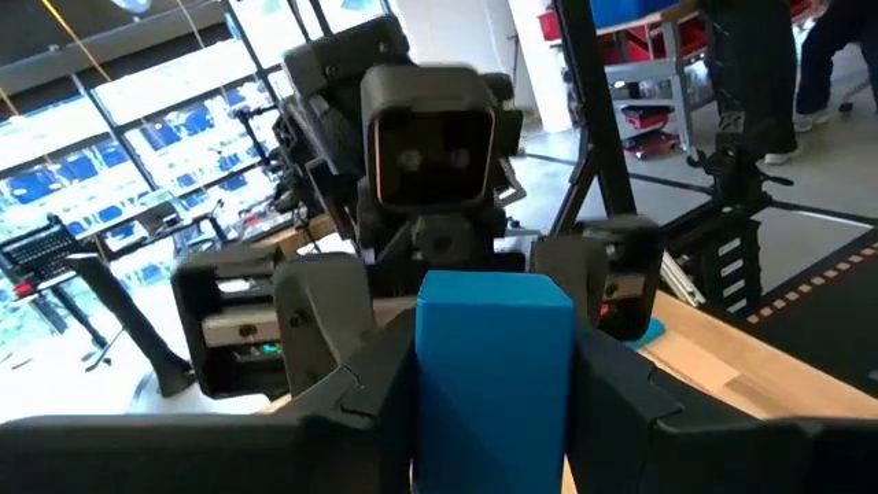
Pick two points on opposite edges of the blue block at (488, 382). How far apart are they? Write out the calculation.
Actual size ≈ 2.7 cm
Endpoints: (418, 382), (568, 384)
Size in the image = √((568 - 418)² + (384 - 382)²) = 150 px
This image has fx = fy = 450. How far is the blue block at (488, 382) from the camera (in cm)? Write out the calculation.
Depth = focal length × actual size / size in the image = 450 × 2.7 / 150 = 8.1 cm
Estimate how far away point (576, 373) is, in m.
0.081
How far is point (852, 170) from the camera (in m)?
2.105
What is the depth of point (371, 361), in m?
0.074
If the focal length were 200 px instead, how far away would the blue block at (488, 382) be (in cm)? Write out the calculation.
Depth = focal length × actual size / size in the image = 200 × 2.7 / 150 = 3.6 cm
